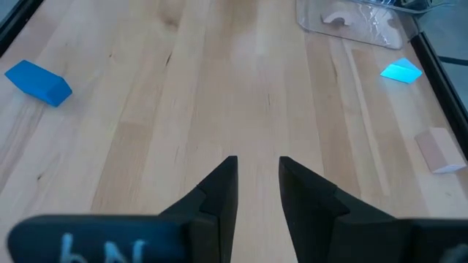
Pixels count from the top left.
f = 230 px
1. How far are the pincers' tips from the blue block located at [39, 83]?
~32.4 centimetres
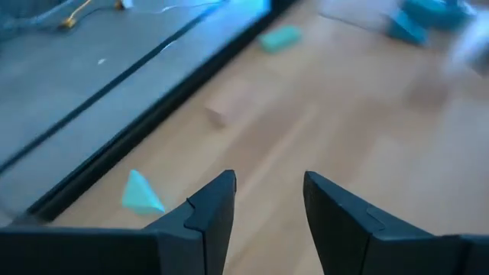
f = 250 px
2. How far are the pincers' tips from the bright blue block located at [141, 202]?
~18.5 centimetres
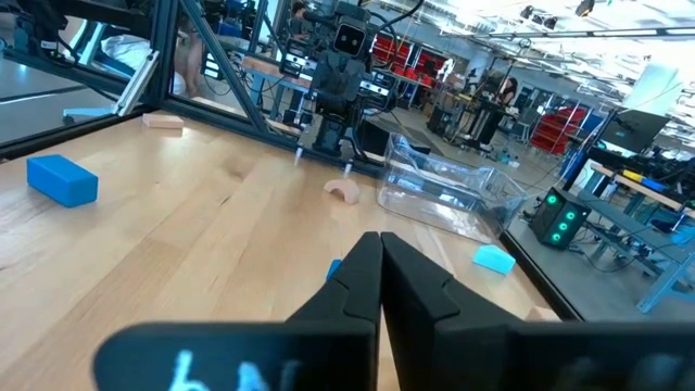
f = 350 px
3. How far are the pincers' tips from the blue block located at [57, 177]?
~38.9 centimetres
